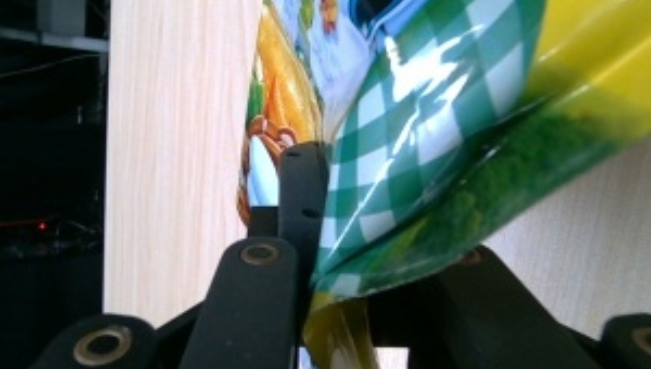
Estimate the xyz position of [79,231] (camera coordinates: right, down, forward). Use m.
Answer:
(-0.997, 0.189, 1.844)

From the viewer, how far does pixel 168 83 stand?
1.290 ft

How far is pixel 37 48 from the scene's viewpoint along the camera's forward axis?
1618 mm

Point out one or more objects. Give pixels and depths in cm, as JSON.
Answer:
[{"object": "bag", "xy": [432, 96], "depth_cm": 5.7}]

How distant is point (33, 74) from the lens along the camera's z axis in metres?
1.67

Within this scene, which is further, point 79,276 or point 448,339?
point 79,276

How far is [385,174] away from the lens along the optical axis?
0.204 ft

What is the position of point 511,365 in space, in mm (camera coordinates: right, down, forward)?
(22, 21, 56)

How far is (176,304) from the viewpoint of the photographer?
40.4 centimetres

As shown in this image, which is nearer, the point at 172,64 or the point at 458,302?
the point at 458,302

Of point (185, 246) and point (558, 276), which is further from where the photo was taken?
point (185, 246)

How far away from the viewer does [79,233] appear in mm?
1839

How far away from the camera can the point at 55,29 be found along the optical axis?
145.6cm

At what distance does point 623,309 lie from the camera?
173 mm

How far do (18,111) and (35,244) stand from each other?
20.29 inches

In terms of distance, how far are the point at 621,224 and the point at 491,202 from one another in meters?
0.14

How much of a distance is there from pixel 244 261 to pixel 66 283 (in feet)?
5.56
